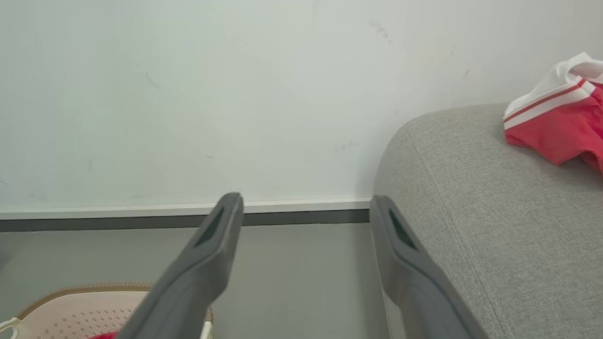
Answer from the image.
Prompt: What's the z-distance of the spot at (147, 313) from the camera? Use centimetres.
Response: approx. 6.6 cm

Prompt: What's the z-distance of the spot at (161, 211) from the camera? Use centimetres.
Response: approx. 78.5 cm

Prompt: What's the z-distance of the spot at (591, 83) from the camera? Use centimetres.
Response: approx. 28.0 cm

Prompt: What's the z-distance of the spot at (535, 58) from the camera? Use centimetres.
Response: approx. 55.8 cm

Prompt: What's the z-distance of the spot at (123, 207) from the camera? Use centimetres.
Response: approx. 79.4 cm

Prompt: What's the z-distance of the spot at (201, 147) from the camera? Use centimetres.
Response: approx. 69.8 cm

